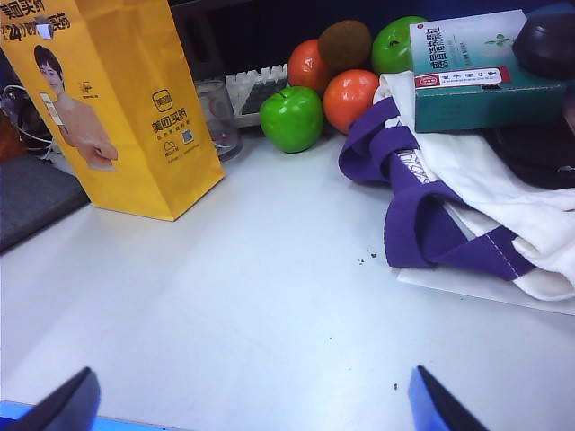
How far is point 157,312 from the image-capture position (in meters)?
0.33

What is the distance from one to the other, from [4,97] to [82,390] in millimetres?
812

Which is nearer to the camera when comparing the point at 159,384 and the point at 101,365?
the point at 159,384

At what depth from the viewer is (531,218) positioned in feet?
0.81

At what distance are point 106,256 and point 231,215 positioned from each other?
13.4 cm

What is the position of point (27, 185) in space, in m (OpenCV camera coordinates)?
(-0.372, -0.040, 0.576)

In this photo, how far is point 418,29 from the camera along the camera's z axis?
0.41 m

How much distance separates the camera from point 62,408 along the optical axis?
0.08 m

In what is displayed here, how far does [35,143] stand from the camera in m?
0.76

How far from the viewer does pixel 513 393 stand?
0.707ft

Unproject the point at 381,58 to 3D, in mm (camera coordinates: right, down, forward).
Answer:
(103, -180, 475)

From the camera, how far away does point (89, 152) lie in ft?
1.46

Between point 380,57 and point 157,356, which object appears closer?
point 157,356

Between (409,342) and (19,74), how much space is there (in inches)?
17.87

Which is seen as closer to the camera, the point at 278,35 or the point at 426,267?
the point at 426,267

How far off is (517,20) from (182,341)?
40.9 centimetres

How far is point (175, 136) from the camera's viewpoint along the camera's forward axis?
431 millimetres

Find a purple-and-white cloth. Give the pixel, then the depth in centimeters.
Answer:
[450,206], 27.9 centimeters
